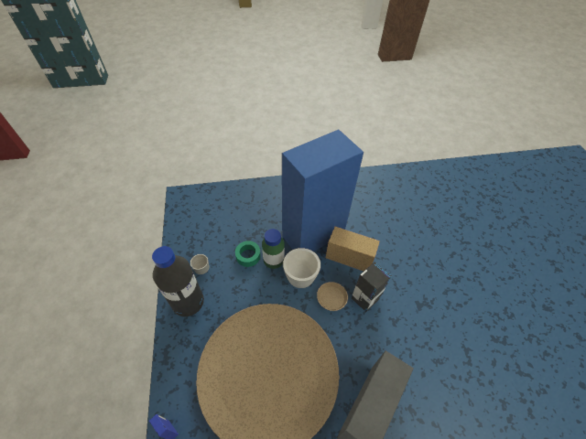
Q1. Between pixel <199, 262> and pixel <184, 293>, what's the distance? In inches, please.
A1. 5.3 inches.

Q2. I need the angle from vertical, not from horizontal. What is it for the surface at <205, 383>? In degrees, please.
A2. 64 deg.

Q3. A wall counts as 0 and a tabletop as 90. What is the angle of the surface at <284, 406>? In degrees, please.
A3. 90 deg.

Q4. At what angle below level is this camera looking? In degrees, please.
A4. 53 deg.

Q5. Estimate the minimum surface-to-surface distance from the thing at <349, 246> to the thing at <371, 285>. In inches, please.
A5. 1.2 inches.

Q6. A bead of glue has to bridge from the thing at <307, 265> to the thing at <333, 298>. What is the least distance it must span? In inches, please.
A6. 0.6 inches.

